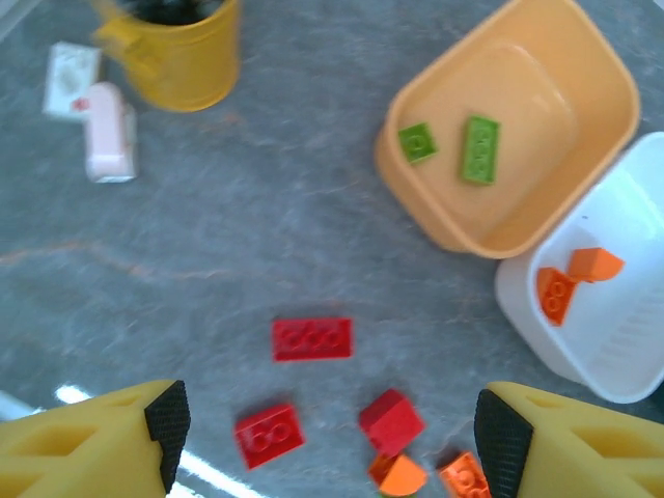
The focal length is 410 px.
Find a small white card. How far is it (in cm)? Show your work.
Location: (70, 77)
Edges: (66, 119), (78, 45)
Size in pixels = √((78 − 66)² + (119 − 45)²) = 75 px
Actual size ≈ 5.9 cm
Distance from the camera = focal length × actual size / size in pixels = 410 × 5.9 / 75 = 32.3 cm
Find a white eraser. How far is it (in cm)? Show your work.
Location: (109, 135)
Edges: (108, 82), (113, 181)
Size in pixels = √((113 − 108)² + (181 − 82)²) = 99 px
Actual size ≈ 7.1 cm
Distance from the camera = focal length × actual size / size in pixels = 410 × 7.1 / 99 = 29.4 cm
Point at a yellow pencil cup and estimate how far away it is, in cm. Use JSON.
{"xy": [182, 53], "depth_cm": 25.4}
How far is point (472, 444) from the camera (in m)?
0.373
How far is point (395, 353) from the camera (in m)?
0.364
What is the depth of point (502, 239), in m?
0.364
